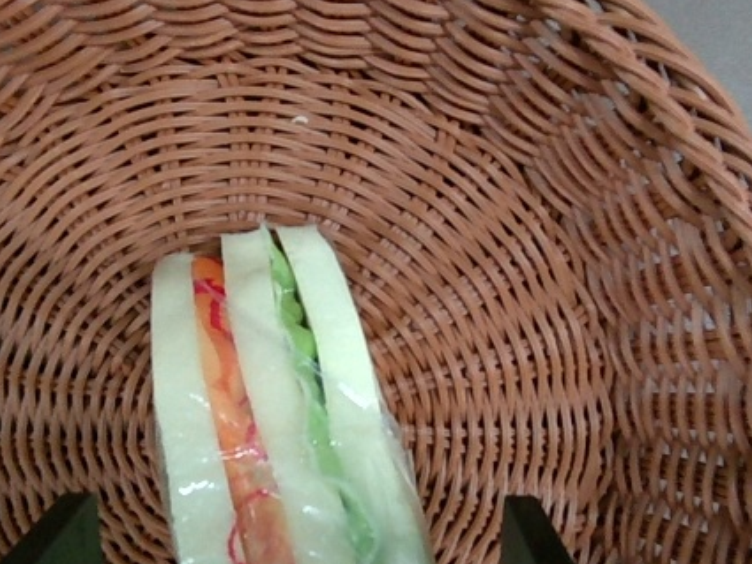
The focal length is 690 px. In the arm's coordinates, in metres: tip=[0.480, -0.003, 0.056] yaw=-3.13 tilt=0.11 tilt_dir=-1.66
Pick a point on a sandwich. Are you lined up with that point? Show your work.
Sandwich: at (289, 458)
Going straight down, the gripper lands at: (306, 508)
Offset right in the picture: about -0.003 m
Offset up in the picture: about 0.017 m
Picture right, in the arm's axes = (cos(yaw), sin(yaw)) = (cos(-3.13), sin(-3.13)) = (-1.000, -0.012)
Picture up, in the arm's axes = (-sin(yaw), cos(yaw)) = (0.012, -1.000)
Move = offset right * picture right + offset up * picture up = -0.003 * (-1.000, -0.012) + 0.017 * (0.012, -1.000) = (0.003, -0.017) m
New position = tip + move = (0.480, -0.003) + (0.003, -0.017) = (0.483, -0.020) m
Distance to move = sqrt(0.003^2 + (-0.017)^2) = 0.017 m
Lined up (within 0.02 m)? 0.017 < 0.02, so yes
